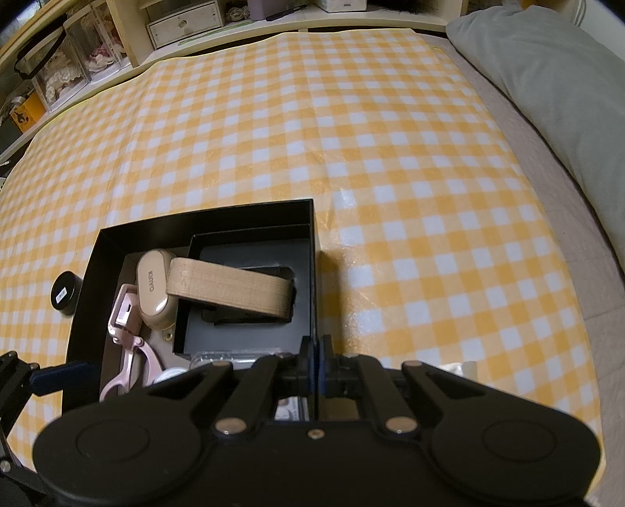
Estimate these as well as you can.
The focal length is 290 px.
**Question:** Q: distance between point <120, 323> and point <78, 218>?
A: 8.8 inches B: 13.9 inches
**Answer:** A: 8.8 inches

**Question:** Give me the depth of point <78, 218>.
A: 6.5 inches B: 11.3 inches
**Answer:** B: 11.3 inches

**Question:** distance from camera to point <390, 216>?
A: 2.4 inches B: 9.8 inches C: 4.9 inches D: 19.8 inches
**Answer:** B: 9.8 inches

